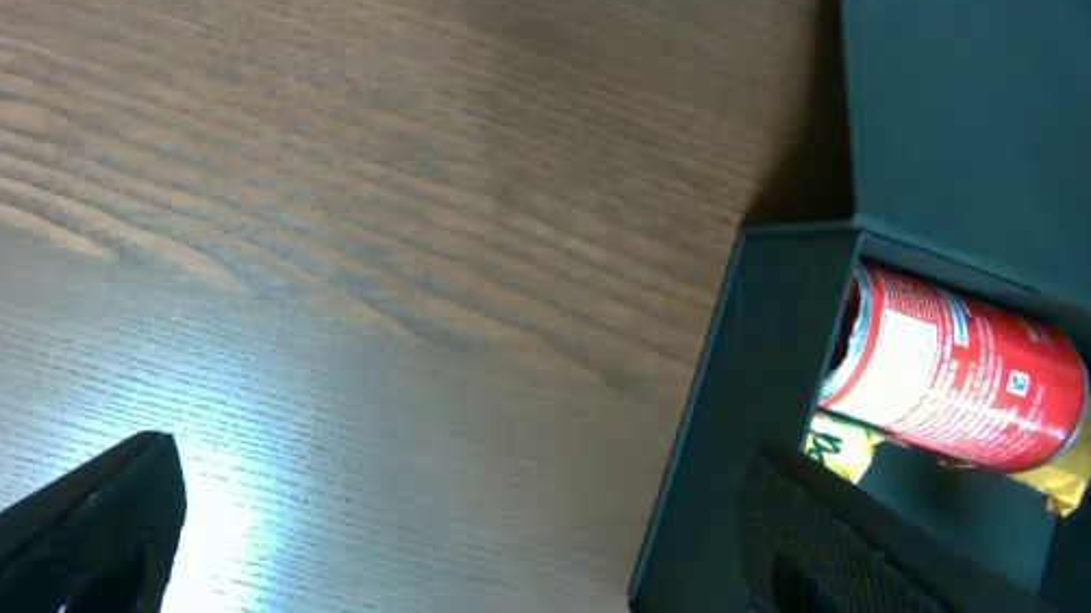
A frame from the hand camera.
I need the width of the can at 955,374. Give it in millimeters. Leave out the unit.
61
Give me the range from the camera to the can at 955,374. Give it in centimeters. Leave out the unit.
26.2
